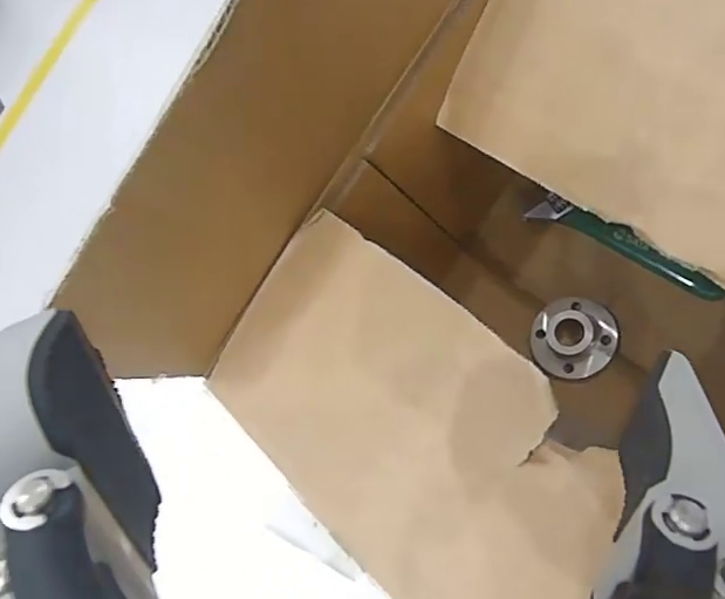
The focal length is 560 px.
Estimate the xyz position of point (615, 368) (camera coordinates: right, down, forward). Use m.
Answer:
(0.165, 0.045, 0.358)

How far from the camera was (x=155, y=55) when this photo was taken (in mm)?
1756

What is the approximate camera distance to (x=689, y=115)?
239 millimetres

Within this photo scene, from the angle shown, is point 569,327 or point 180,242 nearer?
point 180,242

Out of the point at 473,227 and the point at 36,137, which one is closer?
the point at 473,227

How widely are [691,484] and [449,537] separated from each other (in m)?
0.160

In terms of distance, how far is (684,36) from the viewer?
0.241m

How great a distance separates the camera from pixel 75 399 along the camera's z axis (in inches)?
3.77

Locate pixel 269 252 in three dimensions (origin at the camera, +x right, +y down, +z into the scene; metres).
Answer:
(-0.048, -0.024, 0.298)

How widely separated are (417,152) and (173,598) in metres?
0.442

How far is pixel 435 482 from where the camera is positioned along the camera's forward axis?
23.5 centimetres

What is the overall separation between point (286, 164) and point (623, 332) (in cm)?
24.3

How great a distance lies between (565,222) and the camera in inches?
15.66

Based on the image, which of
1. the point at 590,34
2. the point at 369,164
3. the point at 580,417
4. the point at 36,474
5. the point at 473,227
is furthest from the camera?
the point at 473,227

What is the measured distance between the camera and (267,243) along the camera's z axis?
0.955 ft

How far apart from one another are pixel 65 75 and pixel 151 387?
186.2 cm

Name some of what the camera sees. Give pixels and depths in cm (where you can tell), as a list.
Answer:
- green packet (654,256)
- small metal flange (573,335): 37.6 cm

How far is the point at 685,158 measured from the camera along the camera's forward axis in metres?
0.239
